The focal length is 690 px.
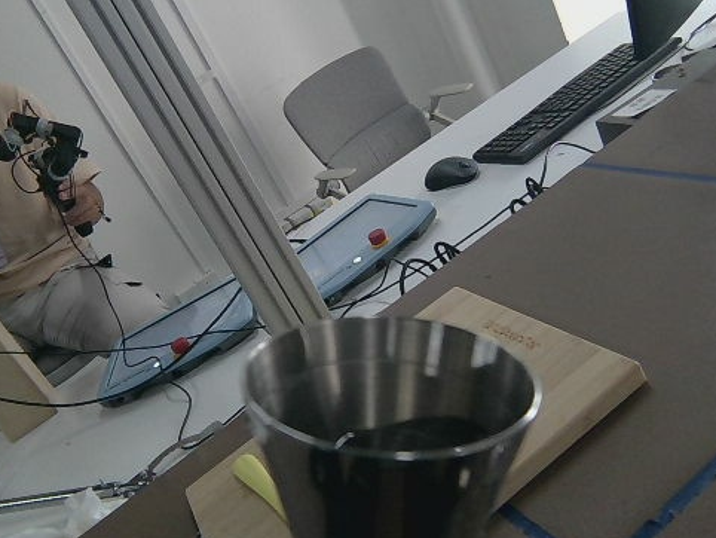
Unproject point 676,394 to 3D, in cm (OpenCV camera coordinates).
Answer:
(21.9, 8.6, 49.0)

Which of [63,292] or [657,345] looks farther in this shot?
[63,292]

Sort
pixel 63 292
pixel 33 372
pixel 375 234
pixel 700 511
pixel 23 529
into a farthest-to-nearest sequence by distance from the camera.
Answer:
pixel 63 292
pixel 33 372
pixel 375 234
pixel 23 529
pixel 700 511

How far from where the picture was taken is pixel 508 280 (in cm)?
70.9

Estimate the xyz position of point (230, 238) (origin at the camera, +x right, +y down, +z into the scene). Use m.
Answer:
(-0.122, -0.029, 0.656)

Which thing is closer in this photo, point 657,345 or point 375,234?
point 657,345

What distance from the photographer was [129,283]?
59.53 inches

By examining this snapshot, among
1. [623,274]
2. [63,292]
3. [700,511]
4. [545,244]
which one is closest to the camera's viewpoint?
[700,511]

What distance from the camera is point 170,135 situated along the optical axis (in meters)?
0.611

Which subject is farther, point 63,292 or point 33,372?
point 63,292

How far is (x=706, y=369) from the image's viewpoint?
1.631 feet

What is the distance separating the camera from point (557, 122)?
4.080ft

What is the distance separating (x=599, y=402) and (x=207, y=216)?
37.1 centimetres

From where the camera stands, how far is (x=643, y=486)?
0.442 meters

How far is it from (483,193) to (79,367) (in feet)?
3.164

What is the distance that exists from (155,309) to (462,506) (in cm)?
133.4

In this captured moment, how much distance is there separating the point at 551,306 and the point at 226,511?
335 mm

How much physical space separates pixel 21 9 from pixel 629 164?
6.999 ft

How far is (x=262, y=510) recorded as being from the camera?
557 millimetres

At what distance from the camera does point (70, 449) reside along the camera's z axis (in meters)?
1.088

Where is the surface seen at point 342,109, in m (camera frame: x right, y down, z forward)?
(-0.052, -0.538, 2.306)

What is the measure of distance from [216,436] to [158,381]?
0.441m

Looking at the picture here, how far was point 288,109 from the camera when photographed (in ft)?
7.230
